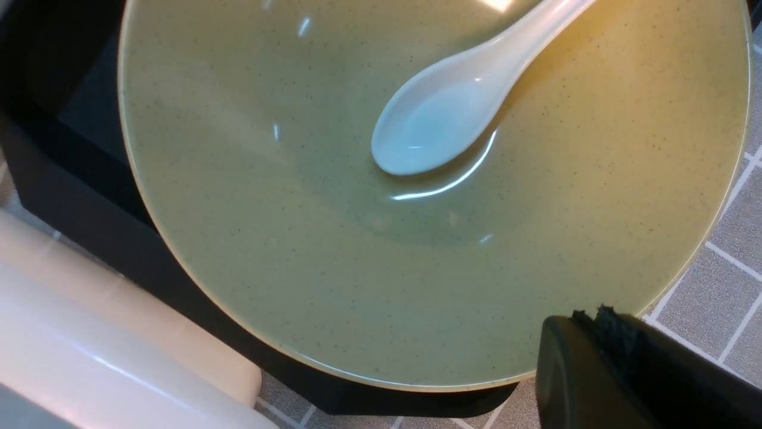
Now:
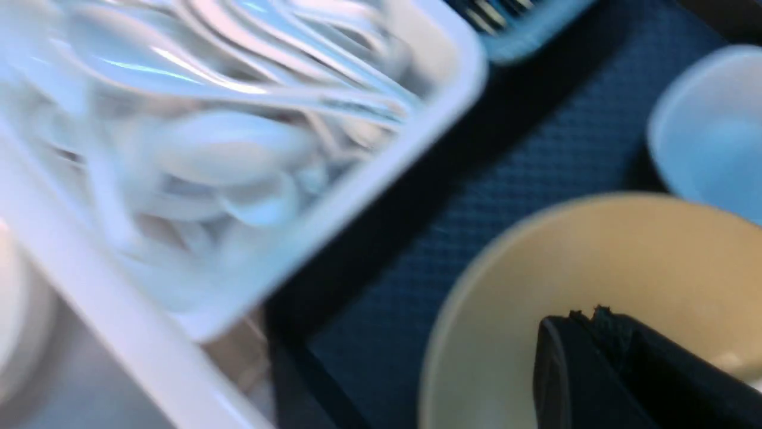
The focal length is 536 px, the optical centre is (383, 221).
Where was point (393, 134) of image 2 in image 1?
out of view
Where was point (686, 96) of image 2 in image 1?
out of view
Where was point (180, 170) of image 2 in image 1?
out of view
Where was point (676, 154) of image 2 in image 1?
out of view
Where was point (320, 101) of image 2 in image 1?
out of view
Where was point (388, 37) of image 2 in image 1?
out of view
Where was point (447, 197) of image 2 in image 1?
out of view
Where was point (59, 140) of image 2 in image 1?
out of view
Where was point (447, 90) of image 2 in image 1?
out of view
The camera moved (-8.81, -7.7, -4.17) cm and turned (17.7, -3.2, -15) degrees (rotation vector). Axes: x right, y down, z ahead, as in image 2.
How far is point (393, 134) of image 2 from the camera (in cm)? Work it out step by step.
In image 1: out of view, so can't triangulate
Depth by eye ≈ 28.7 cm
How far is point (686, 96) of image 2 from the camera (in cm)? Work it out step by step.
In image 1: out of view, so can't triangulate
Depth by eye ≈ 35.1 cm
